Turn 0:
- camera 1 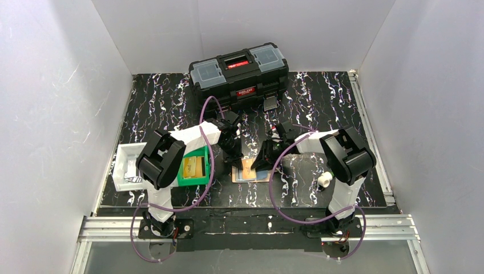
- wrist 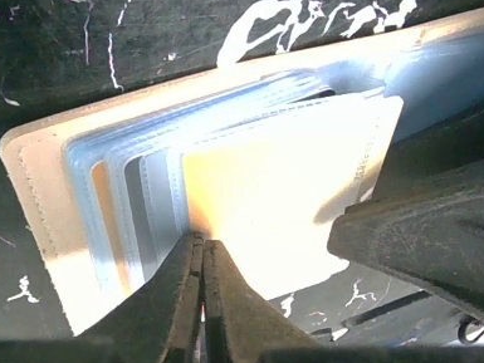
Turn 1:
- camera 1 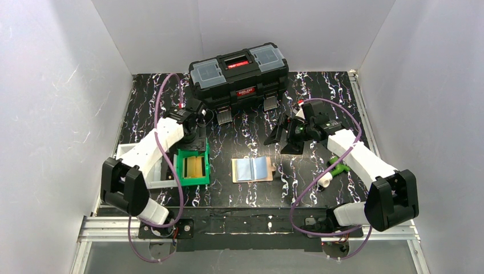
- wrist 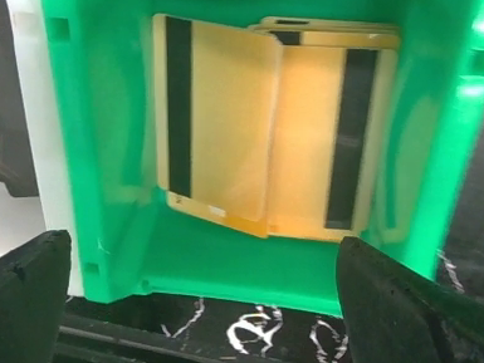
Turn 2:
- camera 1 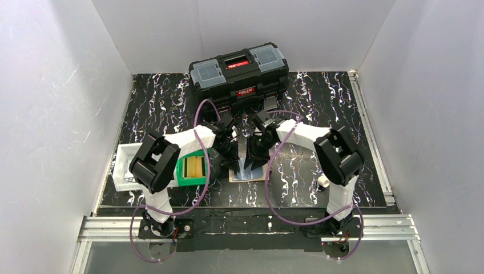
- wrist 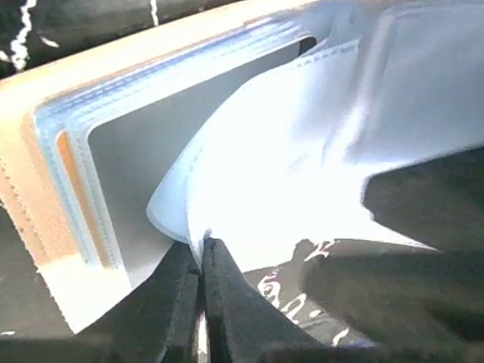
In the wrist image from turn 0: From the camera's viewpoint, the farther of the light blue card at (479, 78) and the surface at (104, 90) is the light blue card at (479, 78).
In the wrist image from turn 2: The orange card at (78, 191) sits 12.2 centimetres from the camera.
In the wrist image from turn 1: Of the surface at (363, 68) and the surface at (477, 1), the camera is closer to the surface at (477, 1).
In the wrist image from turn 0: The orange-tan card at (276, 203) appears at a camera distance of 15.4 centimetres.
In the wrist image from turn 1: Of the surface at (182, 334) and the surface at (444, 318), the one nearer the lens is the surface at (444, 318).
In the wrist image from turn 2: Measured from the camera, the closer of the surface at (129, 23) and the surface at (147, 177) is the surface at (129, 23).
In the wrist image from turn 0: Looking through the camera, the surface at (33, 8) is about 9.1 centimetres away.
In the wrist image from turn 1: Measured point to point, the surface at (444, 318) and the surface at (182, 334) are 26.0 centimetres apart.
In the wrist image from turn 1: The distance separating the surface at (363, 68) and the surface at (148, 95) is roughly 8.6 centimetres.
